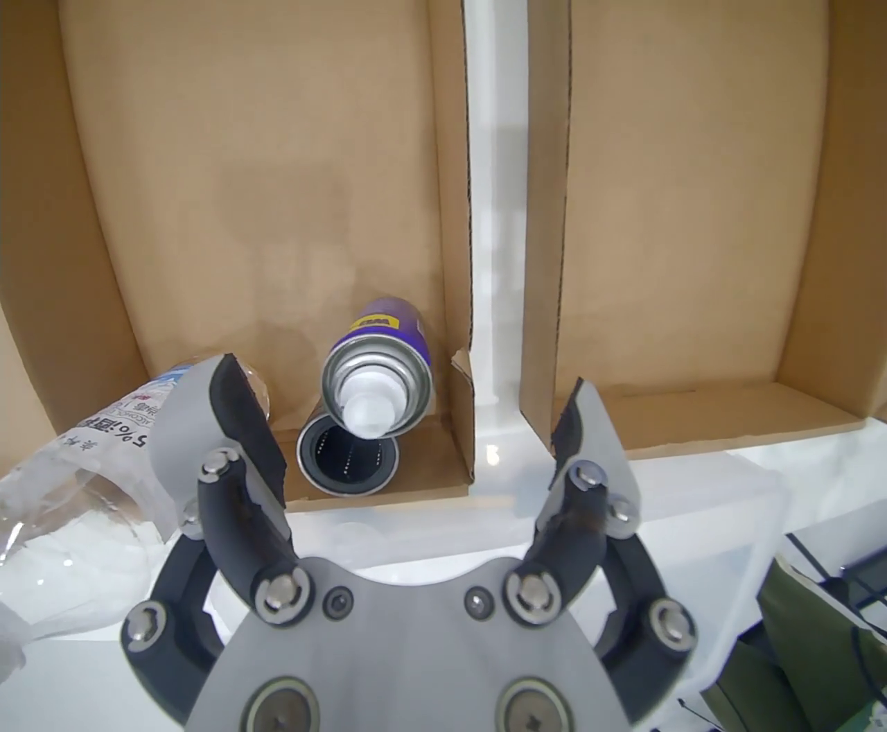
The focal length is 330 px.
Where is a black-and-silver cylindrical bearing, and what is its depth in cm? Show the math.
Location: (346, 460)
Edge pixels: (297, 442), (392, 478)
Span in pixels = sqrt((392 - 297)^2 + (478 - 442)^2) = 102 px
Actual span: about 5.0 cm
Distance = focal length * actual span / span in pixels = 330 * 5.0 / 102 = 16.2 cm
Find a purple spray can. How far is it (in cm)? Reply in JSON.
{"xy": [380, 369], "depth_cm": 11.3}
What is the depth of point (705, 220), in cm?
20.0
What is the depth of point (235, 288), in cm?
20.1
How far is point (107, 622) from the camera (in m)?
0.10
